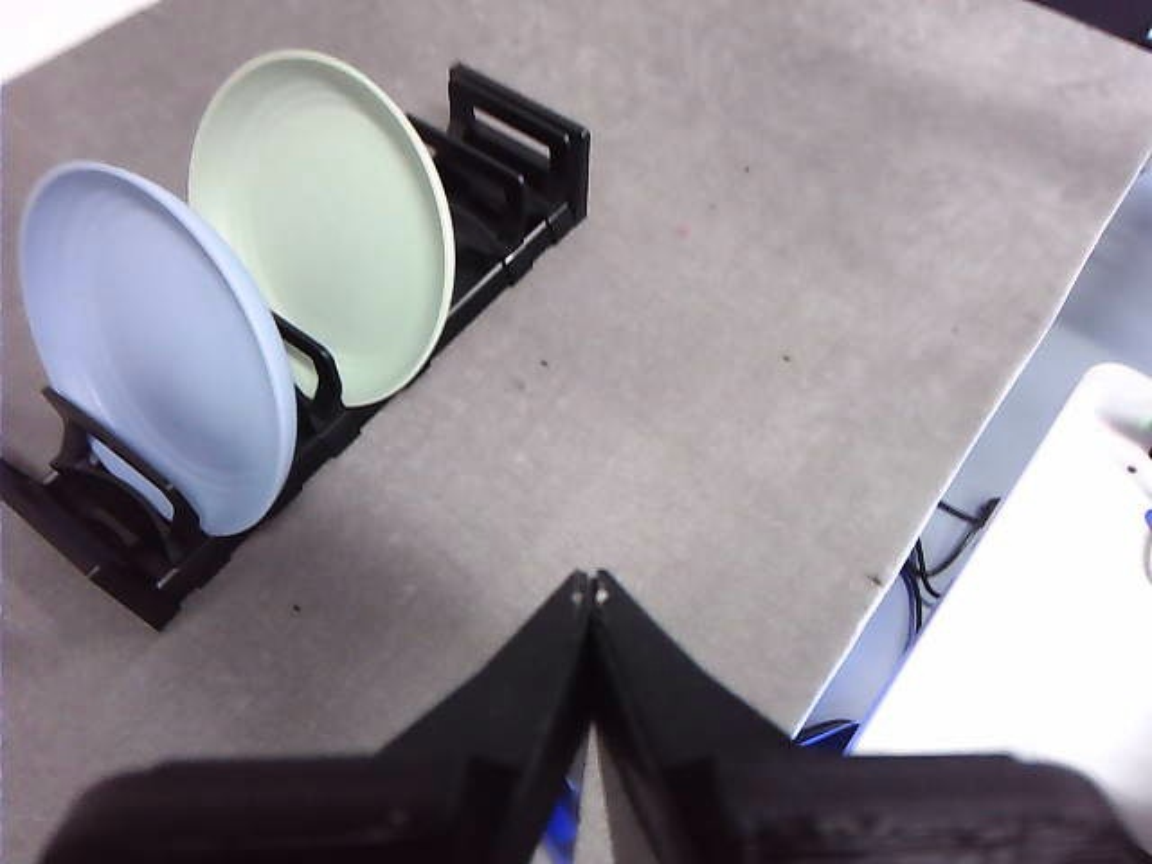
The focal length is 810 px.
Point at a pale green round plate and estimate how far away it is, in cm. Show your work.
Pixel: (314, 179)
Edges: (232, 76), (437, 339)
Span in pixels = √((437 − 232)² + (339 − 76)²) = 333 px
Real span ≈ 18.6 cm
Depth = focal length × real span / span in pixels = 810 × 18.6 / 333 = 45.2 cm
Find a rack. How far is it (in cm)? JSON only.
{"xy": [510, 157], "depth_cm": 58.9}
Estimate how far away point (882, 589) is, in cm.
47.5
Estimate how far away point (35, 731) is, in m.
0.423
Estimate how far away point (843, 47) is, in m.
0.732
